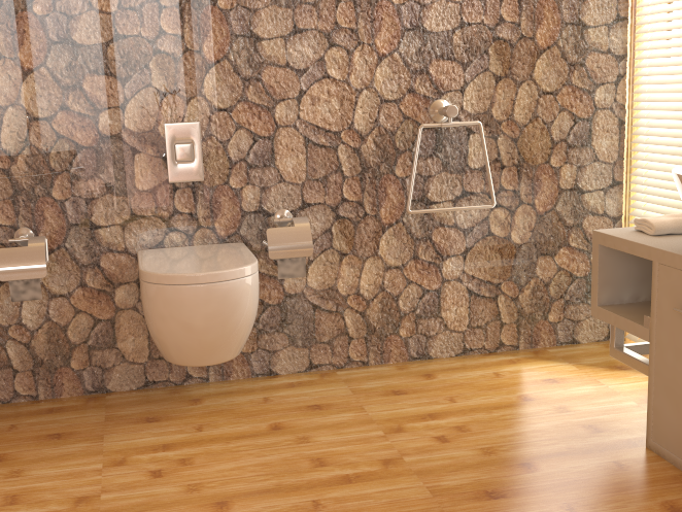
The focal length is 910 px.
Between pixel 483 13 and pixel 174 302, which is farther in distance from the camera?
pixel 483 13

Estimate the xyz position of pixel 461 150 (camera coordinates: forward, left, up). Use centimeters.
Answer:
(333, -43, 38)

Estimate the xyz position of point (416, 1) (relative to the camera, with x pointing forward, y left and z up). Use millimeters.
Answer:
(3202, -260, 876)

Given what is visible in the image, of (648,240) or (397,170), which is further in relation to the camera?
(397,170)

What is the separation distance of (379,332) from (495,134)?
831mm

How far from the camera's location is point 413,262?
336 centimetres

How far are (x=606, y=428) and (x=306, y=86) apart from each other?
4.88 feet

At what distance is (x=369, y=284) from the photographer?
3.33m

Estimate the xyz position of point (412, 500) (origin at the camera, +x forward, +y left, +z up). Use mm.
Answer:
(2295, -181, -617)

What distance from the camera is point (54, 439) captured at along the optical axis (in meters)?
2.79

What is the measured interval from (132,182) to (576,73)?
1.64 metres

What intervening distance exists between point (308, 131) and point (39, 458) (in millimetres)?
1401

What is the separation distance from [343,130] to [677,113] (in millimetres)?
1149

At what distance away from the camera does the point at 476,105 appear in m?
3.32

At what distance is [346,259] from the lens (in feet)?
10.8

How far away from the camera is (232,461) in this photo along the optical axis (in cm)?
257

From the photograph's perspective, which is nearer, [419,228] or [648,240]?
[648,240]

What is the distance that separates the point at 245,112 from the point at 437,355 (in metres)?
1.15

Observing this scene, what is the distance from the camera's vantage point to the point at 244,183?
3.17 m

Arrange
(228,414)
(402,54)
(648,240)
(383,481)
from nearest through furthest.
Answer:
1. (383,481)
2. (648,240)
3. (228,414)
4. (402,54)

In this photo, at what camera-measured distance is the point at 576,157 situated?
11.3 ft

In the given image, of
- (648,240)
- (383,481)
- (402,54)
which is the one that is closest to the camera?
(383,481)

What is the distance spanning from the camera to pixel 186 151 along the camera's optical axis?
10.1ft
